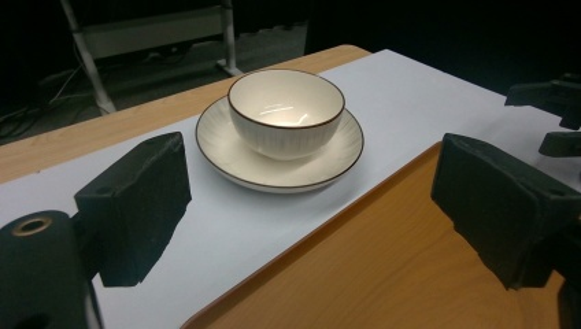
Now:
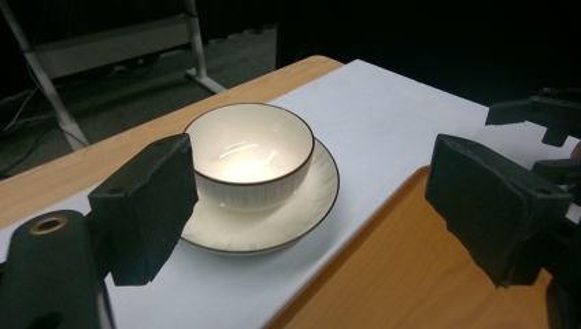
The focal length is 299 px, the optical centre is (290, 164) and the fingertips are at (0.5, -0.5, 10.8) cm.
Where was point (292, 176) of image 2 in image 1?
[322, 128]
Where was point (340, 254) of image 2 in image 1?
[359, 202]
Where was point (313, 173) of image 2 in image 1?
[340, 136]
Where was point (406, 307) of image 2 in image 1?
[416, 249]
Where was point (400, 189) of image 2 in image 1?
[417, 157]
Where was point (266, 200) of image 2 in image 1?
[299, 148]
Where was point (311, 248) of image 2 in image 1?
[334, 197]
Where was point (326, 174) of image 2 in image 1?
[352, 138]
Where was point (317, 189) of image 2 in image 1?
[342, 150]
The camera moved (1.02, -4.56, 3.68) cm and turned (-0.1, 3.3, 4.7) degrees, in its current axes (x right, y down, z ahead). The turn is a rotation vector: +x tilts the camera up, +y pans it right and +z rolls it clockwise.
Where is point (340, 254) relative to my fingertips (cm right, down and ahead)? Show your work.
Same point in image 1: (359, 202)
Lens distortion: small
Without the rotation = (359, 202) rotated by (0.1, -3.3, -4.7) degrees = (344, 196)
Disparity in y = 196 - 254 = -58 px
Pixels from centre = 196 - 164 = 32 px
Depth = (focal length * move down - pixels from centre * move ahead) / disparity = (299 * (-4.56) - 32 * 3.68) / (-58) = (-1363.44 - 117.76) / (-58) = -1481.2 / (-58) = 25.5 cm
Right of the camera = (x - centre x) * depth / focal length = (340 - 290) * 25.5 / 299 = 4.3 cm
Down from the camera = (y - centre y) * depth / focal length = (254 - 164) * 25.5 / 299 = 7.7 cm
Offset = (right, down, depth) - fingertips = (4.3, 7.7, 25.5) - (0.5, -0.5, 10.8) = (3.8, 8.2, 14.7) cm
Would closing now pinch that exact spot? no
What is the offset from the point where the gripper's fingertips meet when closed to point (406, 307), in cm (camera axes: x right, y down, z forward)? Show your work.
Same point in image 1: (416, 249)
Lens distortion: small
Without the rotation = (416, 249) rotated by (0.1, -3.3, -4.7) degrees = (402, 237)
Disparity in y = 237 - 307 = -70 px
Pixels from centre = 237 - 164 = 73 px
Depth = (focal length * move down - pixels from centre * move ahead) / disparity = (299 * (-4.56) - 73 * 3.68) / (-70) = (-1363.44 - 268.64) / (-70) = -1632.08 / (-70) = 23.3 cm
Right of the camera ≈ 9.1 cm
Down from the camera ≈ 11.3 cm
Offset = (right, down, depth) - fingertips = (9.1, 11.3, 23.3) - (0.5, -0.5, 10.8) = (8.6, 11.8, 12.5) cm
Would closing now pinch that exact spot? no
